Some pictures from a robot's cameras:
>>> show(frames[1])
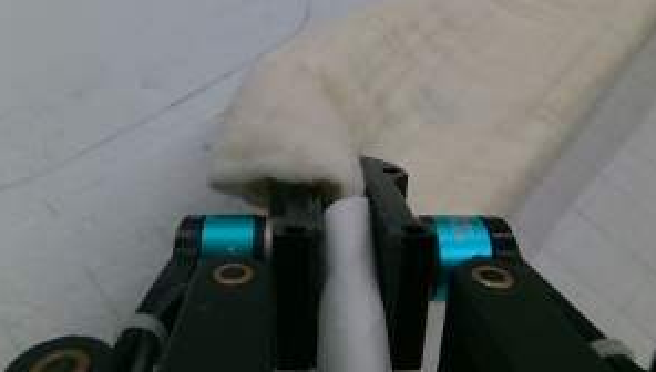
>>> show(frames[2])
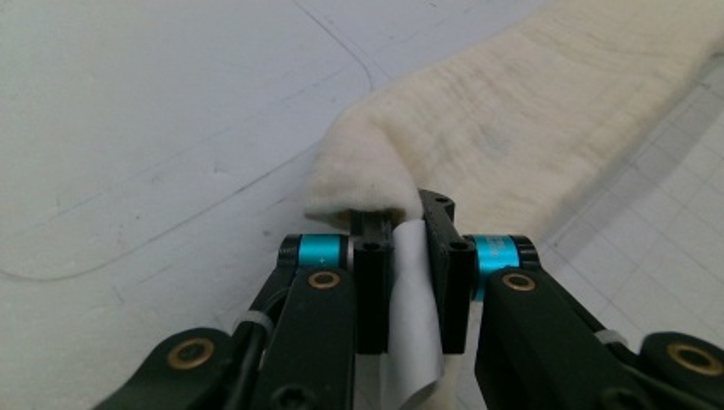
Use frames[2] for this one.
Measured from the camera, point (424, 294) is 8.3 cm away.
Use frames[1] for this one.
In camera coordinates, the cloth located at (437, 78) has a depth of 16.5 cm.
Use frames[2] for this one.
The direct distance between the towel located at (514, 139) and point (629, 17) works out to 11.9 cm.
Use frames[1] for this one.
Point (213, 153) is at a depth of 11.5 cm.
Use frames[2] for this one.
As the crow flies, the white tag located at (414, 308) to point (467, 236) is 2.1 cm.
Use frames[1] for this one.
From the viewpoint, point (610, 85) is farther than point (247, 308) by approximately 12.3 cm.
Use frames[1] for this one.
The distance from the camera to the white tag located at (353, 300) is 8.4 cm.
